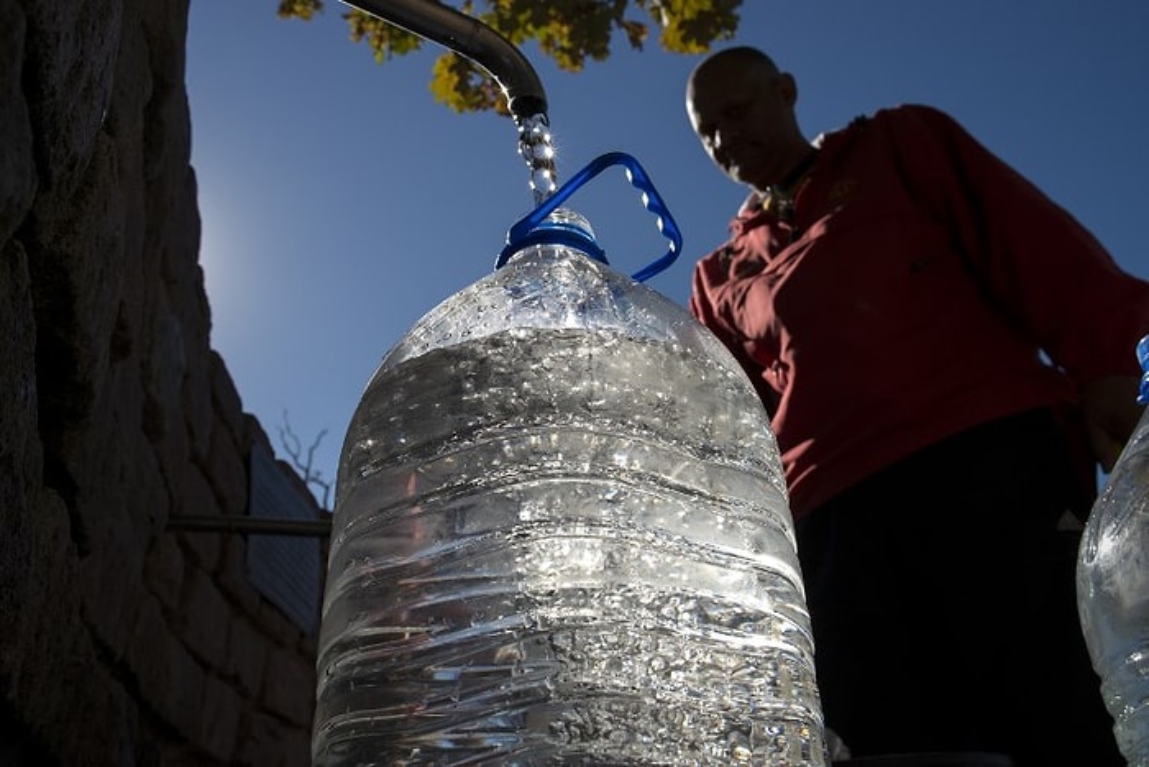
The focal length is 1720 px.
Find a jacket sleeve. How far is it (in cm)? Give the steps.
Position in the image: (723, 329)
Endpoints: (695, 265), (772, 416)
Apparent span = √((772 − 695)² + (416 − 265)²) = 169 px
Physical span ≈ 22.0 cm
Depth = focal length × physical span ÷ apparent span = 1720 × 22.0 ÷ 169 = 223.9 cm
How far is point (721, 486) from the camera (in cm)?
144.6
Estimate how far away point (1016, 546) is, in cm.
173.2
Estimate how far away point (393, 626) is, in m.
1.367
